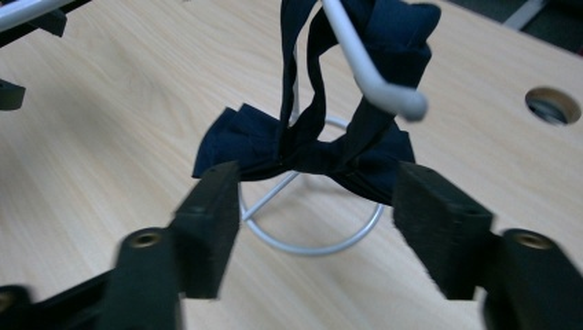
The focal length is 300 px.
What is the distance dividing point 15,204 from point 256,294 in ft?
0.802

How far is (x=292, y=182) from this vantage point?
0.890ft

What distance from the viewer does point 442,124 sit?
0.293m

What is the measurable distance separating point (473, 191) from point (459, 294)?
216 millimetres

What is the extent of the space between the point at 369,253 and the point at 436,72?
8.50 inches

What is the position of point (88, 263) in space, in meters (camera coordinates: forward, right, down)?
(0.247, -0.168, 0.082)

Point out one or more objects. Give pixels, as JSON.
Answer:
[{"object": "bow tie", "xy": [303, 147]}, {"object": "low hook", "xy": [399, 99]}]

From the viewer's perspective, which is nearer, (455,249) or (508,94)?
(455,249)

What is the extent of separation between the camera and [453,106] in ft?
0.991

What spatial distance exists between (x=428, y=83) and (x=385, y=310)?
0.232m

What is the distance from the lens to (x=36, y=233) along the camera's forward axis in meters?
0.263

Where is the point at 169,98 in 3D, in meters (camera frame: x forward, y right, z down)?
(0.329, -0.134, -0.073)

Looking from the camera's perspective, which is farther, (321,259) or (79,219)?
(79,219)

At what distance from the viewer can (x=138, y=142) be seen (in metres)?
0.303

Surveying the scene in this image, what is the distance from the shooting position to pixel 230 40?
0.369 meters

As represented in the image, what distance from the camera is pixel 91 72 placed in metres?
0.357

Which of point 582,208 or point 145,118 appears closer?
point 582,208

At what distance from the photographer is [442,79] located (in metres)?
0.320
